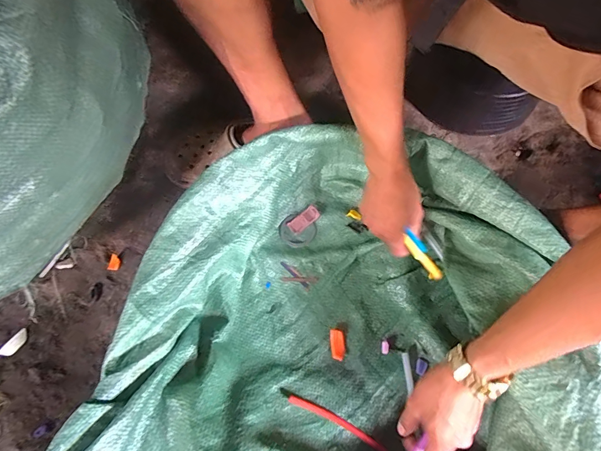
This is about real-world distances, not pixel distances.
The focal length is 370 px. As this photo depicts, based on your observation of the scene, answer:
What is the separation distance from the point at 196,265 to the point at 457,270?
0.362 m

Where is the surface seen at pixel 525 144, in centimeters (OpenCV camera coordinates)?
(40.3, -14.5, 63.5)

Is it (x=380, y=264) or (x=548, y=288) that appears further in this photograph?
(x=380, y=264)

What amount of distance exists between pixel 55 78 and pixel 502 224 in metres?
0.506

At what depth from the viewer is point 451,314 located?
0.556 meters

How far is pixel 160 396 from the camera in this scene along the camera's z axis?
490 millimetres

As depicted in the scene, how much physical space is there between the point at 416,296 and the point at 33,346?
0.595 meters

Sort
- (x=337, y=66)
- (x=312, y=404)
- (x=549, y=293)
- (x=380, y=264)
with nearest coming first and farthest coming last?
(x=549, y=293) → (x=337, y=66) → (x=312, y=404) → (x=380, y=264)

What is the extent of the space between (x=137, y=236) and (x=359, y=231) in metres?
0.366

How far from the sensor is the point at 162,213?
2.109ft

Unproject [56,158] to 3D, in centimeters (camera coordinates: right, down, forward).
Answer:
(-25.0, -6.9, 40.2)

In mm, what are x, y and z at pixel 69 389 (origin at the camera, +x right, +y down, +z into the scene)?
(-336, 240, 571)

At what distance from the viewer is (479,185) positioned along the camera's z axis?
45.8 cm

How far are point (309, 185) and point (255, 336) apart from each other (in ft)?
0.836

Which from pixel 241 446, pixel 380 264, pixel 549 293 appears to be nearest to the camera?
pixel 549 293

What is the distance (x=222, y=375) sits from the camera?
0.508 m

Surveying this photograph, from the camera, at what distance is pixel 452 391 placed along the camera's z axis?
0.384m

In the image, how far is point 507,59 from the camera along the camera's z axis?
0.421 metres

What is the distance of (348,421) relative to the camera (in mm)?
513

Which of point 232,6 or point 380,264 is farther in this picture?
point 380,264

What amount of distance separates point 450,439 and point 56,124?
516 millimetres

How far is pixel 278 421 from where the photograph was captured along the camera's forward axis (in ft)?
1.604
